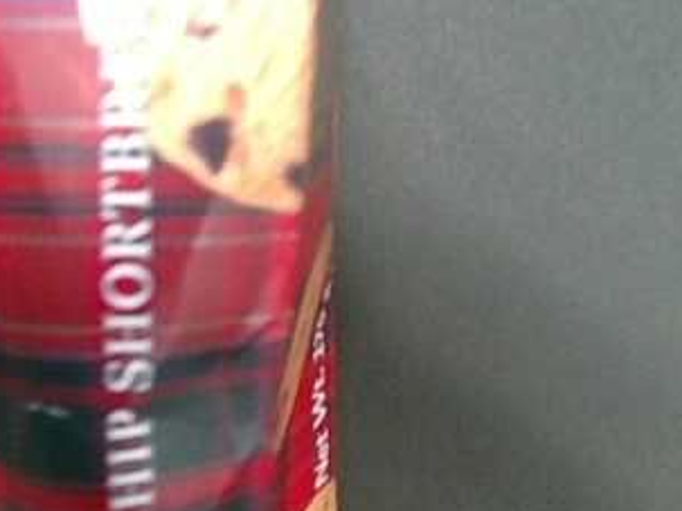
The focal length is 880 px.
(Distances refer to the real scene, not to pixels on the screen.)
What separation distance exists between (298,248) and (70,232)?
0.020m

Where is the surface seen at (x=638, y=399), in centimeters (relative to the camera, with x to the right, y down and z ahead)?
(5.9, 2.9, 18.0)

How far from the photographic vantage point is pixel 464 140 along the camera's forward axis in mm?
167

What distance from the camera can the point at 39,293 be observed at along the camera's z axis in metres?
0.071

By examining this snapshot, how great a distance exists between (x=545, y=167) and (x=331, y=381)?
0.189ft

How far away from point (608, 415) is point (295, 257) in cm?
12.1

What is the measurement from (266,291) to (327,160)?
0.084m

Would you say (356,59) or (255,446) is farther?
(356,59)

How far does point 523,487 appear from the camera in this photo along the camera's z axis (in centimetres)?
18.3

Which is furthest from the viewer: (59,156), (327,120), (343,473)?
(343,473)

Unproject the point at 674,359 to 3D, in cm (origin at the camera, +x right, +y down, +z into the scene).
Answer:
(6.6, 2.1, 17.8)

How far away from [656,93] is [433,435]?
0.255 feet

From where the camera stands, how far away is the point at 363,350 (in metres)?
0.175

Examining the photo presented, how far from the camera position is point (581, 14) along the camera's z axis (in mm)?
163

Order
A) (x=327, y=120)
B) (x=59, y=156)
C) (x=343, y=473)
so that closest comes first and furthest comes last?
(x=59, y=156)
(x=327, y=120)
(x=343, y=473)

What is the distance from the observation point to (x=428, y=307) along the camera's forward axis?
6.84 inches

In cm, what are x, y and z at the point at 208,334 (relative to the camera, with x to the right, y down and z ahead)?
(-1.2, 0.7, 7.5)

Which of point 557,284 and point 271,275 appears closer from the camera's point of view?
point 271,275

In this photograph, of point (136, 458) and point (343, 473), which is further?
point (343, 473)

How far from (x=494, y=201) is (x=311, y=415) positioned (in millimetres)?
53

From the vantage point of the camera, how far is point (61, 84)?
0.219ft

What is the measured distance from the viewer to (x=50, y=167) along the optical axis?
68 millimetres

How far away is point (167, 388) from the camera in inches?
2.97
